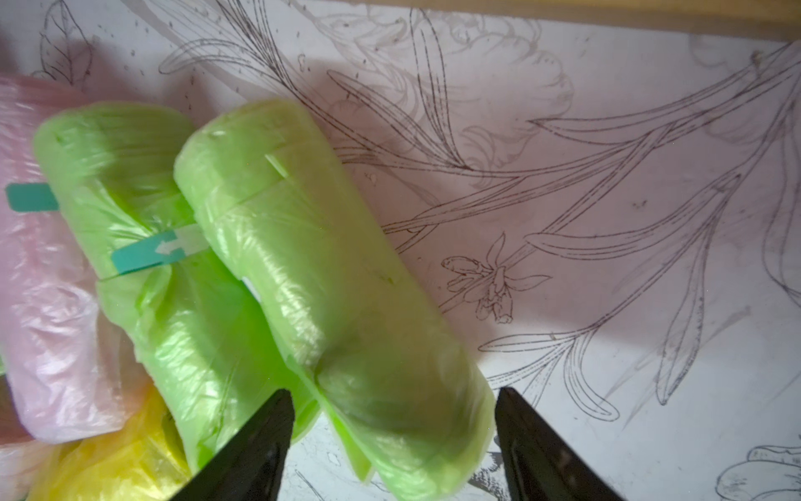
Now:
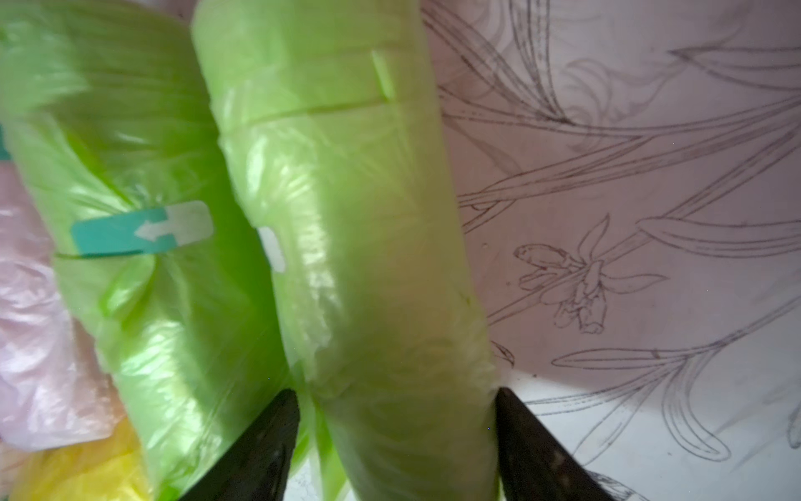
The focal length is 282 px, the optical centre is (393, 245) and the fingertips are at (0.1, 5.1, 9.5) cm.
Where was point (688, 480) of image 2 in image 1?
[593, 439]
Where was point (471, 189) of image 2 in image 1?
[405, 217]
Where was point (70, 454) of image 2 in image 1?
[85, 450]
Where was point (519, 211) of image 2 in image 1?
[441, 232]
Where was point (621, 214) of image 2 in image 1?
[512, 231]
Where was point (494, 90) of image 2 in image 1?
[416, 147]
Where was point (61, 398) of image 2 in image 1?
[84, 395]
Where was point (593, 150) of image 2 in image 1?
[487, 187]
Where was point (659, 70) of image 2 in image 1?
[523, 133]
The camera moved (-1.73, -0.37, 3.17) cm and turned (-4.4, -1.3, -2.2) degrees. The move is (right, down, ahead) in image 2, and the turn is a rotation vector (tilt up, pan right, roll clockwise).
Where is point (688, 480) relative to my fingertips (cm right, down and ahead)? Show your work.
Match in image 1: (593, 439)
Lens distortion: small
Without the rotation = (593, 439) rotated by (4.4, 1.3, 2.2) degrees = (586, 419)
Shift in x = 586 − 688 = -102 px
Pixels from centre = 586 − 393 = 193 px
Depth = (focal length × move right − pixels from centre × move ahead) / shift = (282 × (-1.73) − 193 × 3.17) / (-102) = (-487.86 − 611.81) / (-102) = -1099.67 / (-102) = 10.8 cm
Right of the camera ≈ 11.4 cm
Down from the camera ≈ 8.4 cm
From the fingertips = (right, down, depth) − fingertips = (11.4, 8.4, 10.8) − (0.1, 5.1, 9.5) = (11.3, 3.3, 1.3) cm
Between the fingers? no
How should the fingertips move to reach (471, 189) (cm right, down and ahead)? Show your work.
Match in image 1: (405, 217)
Lens distortion: small
Without the rotation = (405, 217) rotated by (4.4, 1.3, 2.2) degrees = (413, 195)
Shift in x = 413 − 471 = -58 px
Pixels from centre = 413 − 393 = 20 px
Depth = (focal length × move right − pixels from centre × move ahead) / shift = (282 × (-1.73) − 20 × 3.17) / (-58) = (-487.86 − 63.4) / (-58) = -551.26 / (-58) = 9.5 cm
Right of the camera = (x − centre x) × depth / focal length = (471 − 393) × 9.5 / 282 = 2.6 cm
Down from the camera = (y − centre y) × depth / focal length = (189 − 245) × 9.5 / 282 = -1.9 cm
From the fingertips = (right, down, depth) − fingertips = (2.6, -1.9, 9.5) − (0.1, 5.1, 9.5) = (2.5, -7.0, 0.0) cm
Between the fingers? no
